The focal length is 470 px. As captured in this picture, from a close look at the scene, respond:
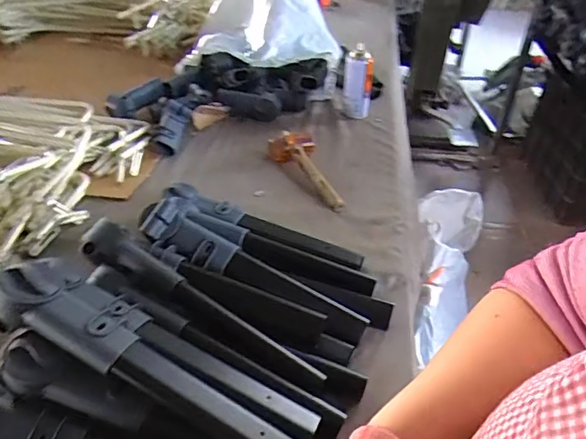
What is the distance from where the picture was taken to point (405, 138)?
47.88 inches

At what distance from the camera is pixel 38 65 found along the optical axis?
1631 mm

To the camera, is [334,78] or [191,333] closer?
[191,333]

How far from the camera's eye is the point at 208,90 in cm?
124.6

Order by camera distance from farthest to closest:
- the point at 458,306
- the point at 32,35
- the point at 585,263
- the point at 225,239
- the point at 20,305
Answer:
1. the point at 32,35
2. the point at 458,306
3. the point at 225,239
4. the point at 20,305
5. the point at 585,263

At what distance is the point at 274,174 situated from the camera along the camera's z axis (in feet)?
3.506

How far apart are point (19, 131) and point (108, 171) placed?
0.182m

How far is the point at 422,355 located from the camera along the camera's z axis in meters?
1.031

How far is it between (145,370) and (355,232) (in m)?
0.485

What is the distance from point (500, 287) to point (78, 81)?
62.73 inches

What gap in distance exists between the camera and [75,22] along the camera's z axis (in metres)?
1.767

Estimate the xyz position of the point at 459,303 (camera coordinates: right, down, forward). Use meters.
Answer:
(0.387, 0.196, 1.093)

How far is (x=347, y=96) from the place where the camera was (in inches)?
50.38

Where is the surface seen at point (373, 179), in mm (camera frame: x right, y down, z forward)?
(174, -87, 1030)

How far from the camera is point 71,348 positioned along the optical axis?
49.9 centimetres

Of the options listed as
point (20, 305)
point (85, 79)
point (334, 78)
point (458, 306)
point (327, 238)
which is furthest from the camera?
point (85, 79)

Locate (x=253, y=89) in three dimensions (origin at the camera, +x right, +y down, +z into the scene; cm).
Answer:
(-10.5, -34.7, 127.7)

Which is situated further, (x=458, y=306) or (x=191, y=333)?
(x=458, y=306)

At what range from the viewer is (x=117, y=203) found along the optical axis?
0.970 metres

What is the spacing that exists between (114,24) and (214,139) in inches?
31.95

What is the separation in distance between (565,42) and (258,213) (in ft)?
5.591

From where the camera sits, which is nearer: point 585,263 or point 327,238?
point 585,263

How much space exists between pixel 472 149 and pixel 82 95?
1949 millimetres
